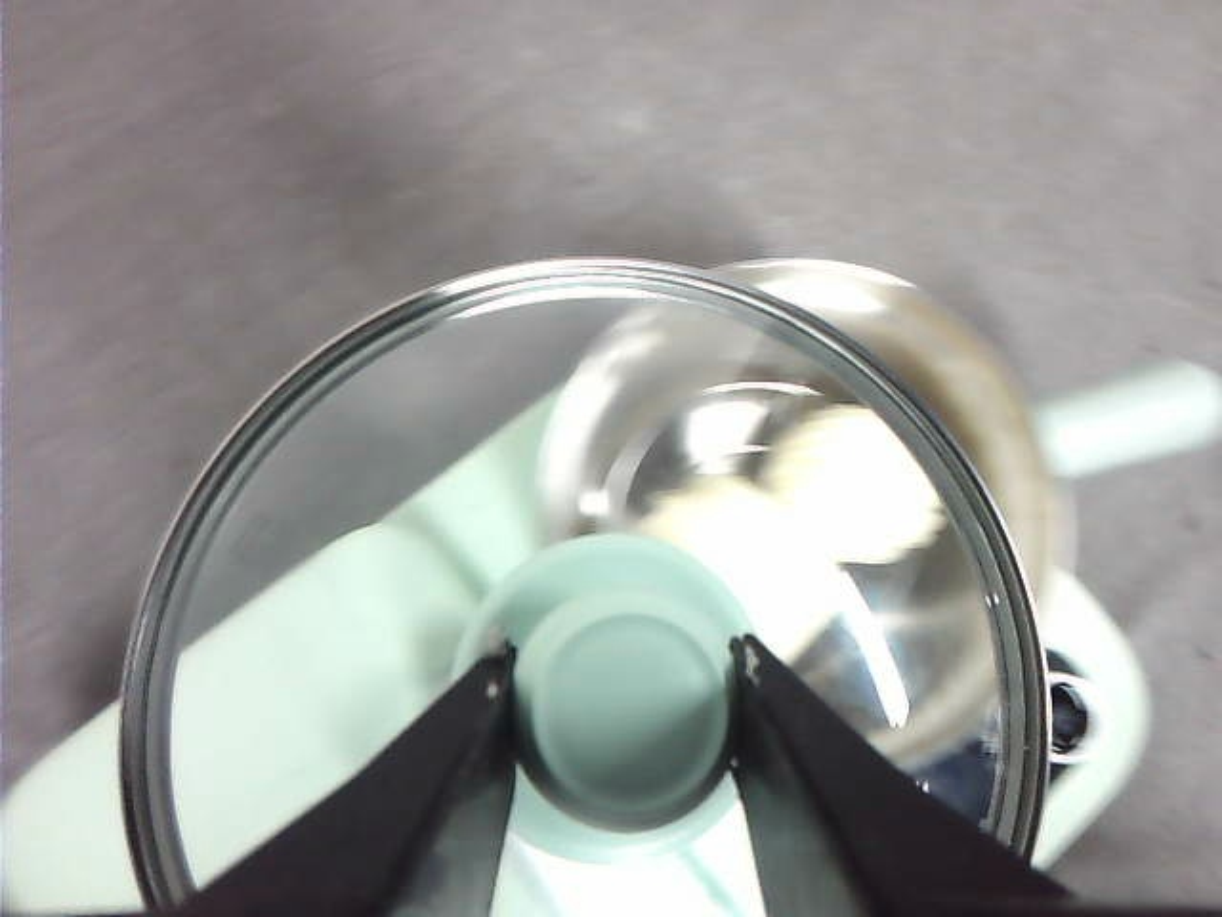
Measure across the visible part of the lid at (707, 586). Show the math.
Physical size ~ 15.1 cm
Endpoints: (149, 586), (1022, 586)
Size in pixels = 1022 - 149 = 873 px
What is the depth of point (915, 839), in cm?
7.4
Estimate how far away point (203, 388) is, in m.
0.388
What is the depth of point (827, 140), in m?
0.442
